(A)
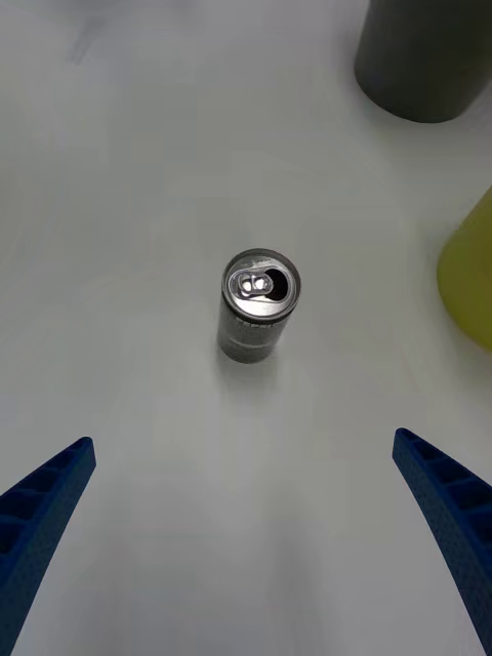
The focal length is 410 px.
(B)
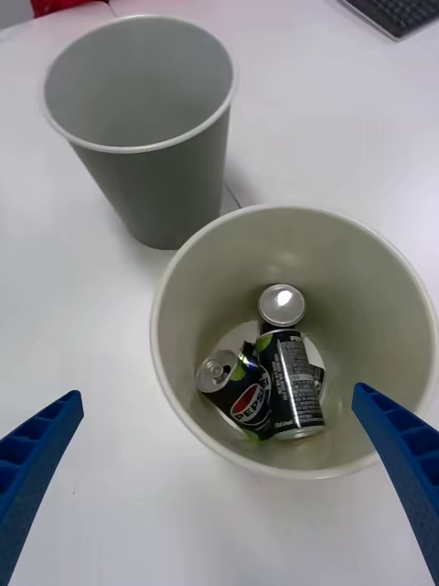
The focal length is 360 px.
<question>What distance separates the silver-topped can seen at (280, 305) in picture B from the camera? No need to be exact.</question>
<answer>~390 millimetres</answer>
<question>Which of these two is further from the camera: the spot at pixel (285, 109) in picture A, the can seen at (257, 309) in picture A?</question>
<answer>the spot at pixel (285, 109) in picture A</answer>
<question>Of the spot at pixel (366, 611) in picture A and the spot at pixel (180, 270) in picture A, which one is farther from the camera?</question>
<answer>the spot at pixel (180, 270) in picture A</answer>
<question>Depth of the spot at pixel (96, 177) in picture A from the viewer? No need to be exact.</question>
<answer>~388 millimetres</answer>
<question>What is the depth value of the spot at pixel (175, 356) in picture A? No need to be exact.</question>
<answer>~334 millimetres</answer>
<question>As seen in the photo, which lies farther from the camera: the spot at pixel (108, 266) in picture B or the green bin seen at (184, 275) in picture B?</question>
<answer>the spot at pixel (108, 266) in picture B</answer>
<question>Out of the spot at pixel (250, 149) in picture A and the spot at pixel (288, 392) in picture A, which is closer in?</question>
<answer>the spot at pixel (288, 392) in picture A</answer>
